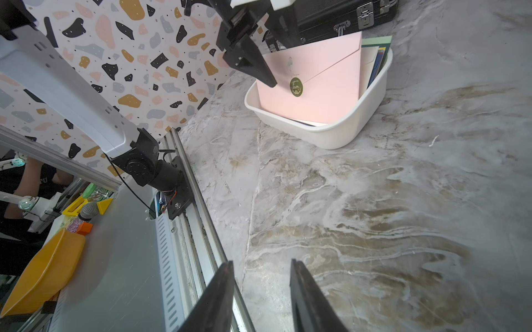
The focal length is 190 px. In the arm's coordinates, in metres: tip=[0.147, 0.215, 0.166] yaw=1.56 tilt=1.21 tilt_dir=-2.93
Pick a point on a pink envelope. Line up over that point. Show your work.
Pink envelope: at (324, 62)
Where the gripper would land: (337, 300)
Offset right in the picture ≈ 0.067 m, ignoring height (the point only appears left of the landing spot because of the viewpoint)
Offset up in the picture ≈ 0.257 m
Picture right, in the arm's axes = (cos(yaw), sin(yaw)) = (cos(1.56), sin(1.56)) = (0.011, 1.000)
Picture up, in the arm's axes = (-sin(yaw), cos(yaw)) = (-1.000, 0.011)
Move = offset right * picture right + offset up * picture up = 0.067 * (0.011, 1.000) + 0.257 * (-1.000, 0.011) = (-0.256, 0.070) m
New position = tip + move = (0.147, 0.215) + (-0.256, 0.070) = (-0.109, 0.285) m
Distance to move = sqrt((-0.256)^2 + 0.070^2) = 0.265 m
Lined up already (within 0.02 m)? 0.265 >= 0.02, so no
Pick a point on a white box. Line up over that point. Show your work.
White box: at (331, 136)
Where the gripper would land: (337, 300)
Offset right in the picture ≈ 0.045 m, ignoring height (the point only appears left of the landing spot because of the viewpoint)
Offset up in the picture ≈ 0.169 m
Picture right, in the arm's axes = (cos(yaw), sin(yaw)) = (cos(1.56), sin(1.56)) = (0.011, 1.000)
Picture up, in the arm's axes = (-sin(yaw), cos(yaw)) = (-1.000, 0.011)
Move = offset right * picture right + offset up * picture up = 0.045 * (0.011, 1.000) + 0.169 * (-1.000, 0.011) = (-0.169, 0.047) m
New position = tip + move = (0.147, 0.215) + (-0.169, 0.047) = (-0.022, 0.262) m
Distance to move = sqrt((-0.169)^2 + 0.047^2) = 0.175 m
Lined up already (within 0.02 m)? 0.175 >= 0.02, so no
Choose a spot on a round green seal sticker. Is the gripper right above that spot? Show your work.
Round green seal sticker: at (296, 84)
Where the gripper would land: (337, 300)
Offset right in the picture ≈ 0.017 m, ignoring height (the point only appears left of the landing spot because of the viewpoint)
Offset up in the picture ≈ 0.282 m
Picture right, in the arm's axes = (cos(yaw), sin(yaw)) = (cos(1.56), sin(1.56)) = (0.011, 1.000)
Picture up, in the arm's axes = (-sin(yaw), cos(yaw)) = (-1.000, 0.011)
Move = offset right * picture right + offset up * picture up = 0.017 * (0.011, 1.000) + 0.282 * (-1.000, 0.011) = (-0.282, 0.020) m
New position = tip + move = (0.147, 0.215) + (-0.282, 0.020) = (-0.135, 0.235) m
Distance to move = sqrt((-0.282)^2 + 0.020^2) = 0.283 m
Lined up (within 0.02 m)? 0.283 >= 0.02, so no
